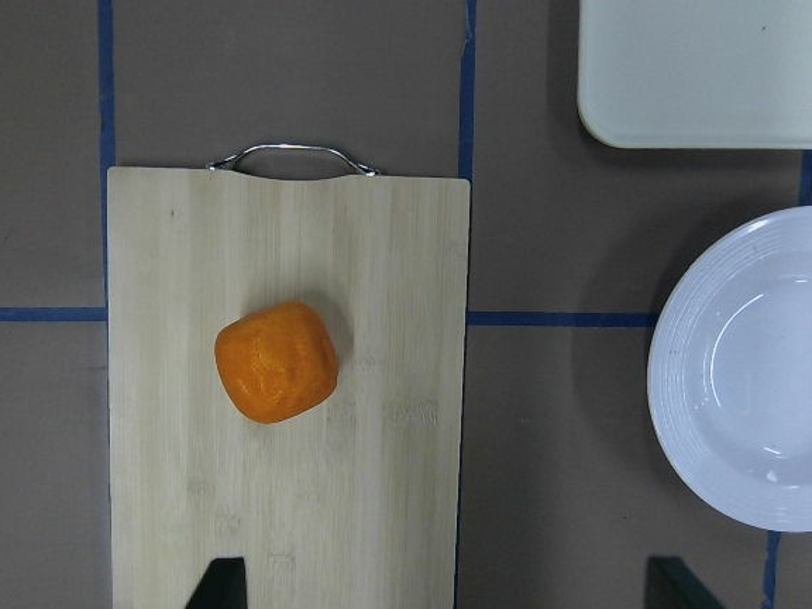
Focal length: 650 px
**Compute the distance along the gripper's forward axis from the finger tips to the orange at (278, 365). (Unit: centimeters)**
22.4 cm

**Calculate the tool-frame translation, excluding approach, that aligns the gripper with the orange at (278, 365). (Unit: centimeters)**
left 7.9 cm, then up 1.8 cm

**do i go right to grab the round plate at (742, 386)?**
yes

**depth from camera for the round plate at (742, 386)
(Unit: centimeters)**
46.5 cm

